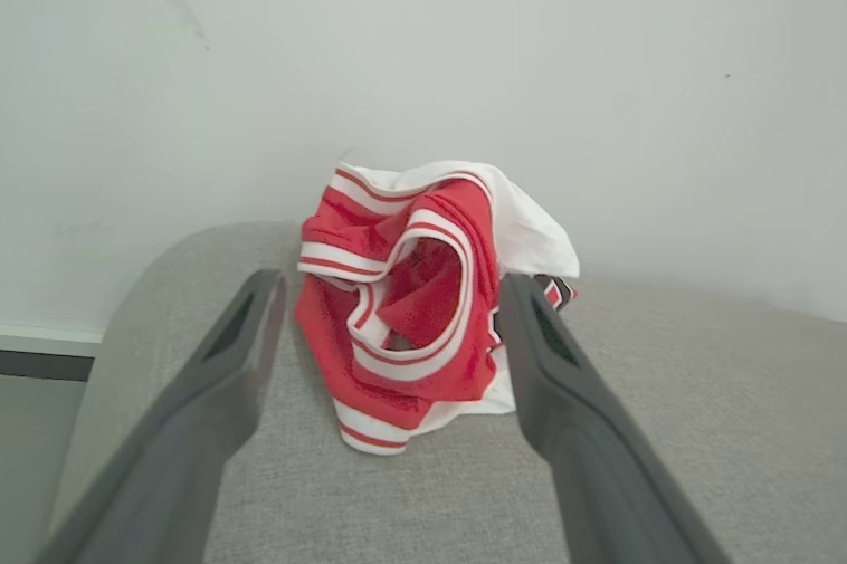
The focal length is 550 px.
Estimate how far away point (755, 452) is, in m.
0.326
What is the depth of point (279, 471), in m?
0.237
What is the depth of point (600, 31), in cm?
50.5
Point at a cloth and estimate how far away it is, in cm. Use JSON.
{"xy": [416, 235], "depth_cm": 23.1}
